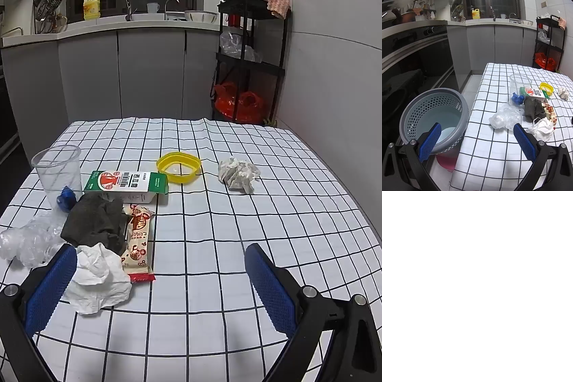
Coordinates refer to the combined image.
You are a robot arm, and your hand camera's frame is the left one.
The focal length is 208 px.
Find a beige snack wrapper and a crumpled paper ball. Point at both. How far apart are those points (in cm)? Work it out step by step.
Beige snack wrapper: pixel (138, 243), depth ~ 21.4 cm
Crumpled paper ball: pixel (239, 173), depth ~ 32.3 cm
Offset in the image plane ~ 17.4 cm
Depth offset = 32.3 - 21.4 = 10.9 cm
Total distance = sqrt(offset in the image plane**2 + depth offset**2) = sqrt(17.4**2 + 10.9**2) = 20.5 cm
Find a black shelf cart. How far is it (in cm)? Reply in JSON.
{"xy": [264, 66], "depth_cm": 63.4}
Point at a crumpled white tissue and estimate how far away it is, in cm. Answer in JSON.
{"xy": [100, 280], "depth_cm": 17.8}
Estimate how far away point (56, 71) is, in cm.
90.4
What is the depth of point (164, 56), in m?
0.935
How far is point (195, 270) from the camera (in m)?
0.229
